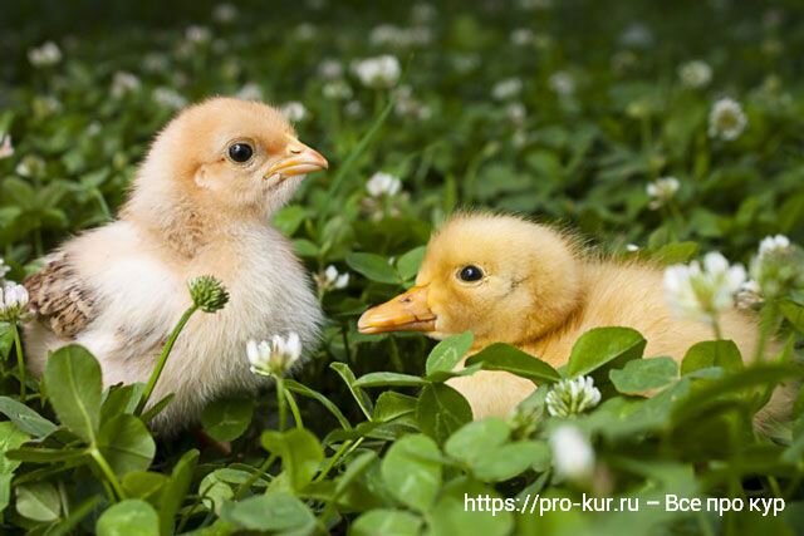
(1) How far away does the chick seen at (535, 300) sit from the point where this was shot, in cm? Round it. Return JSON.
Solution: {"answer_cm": 42}
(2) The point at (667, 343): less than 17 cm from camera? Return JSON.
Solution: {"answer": false}
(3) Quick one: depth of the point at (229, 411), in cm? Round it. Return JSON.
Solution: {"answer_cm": 42}
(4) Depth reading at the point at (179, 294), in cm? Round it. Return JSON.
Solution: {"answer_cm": 42}
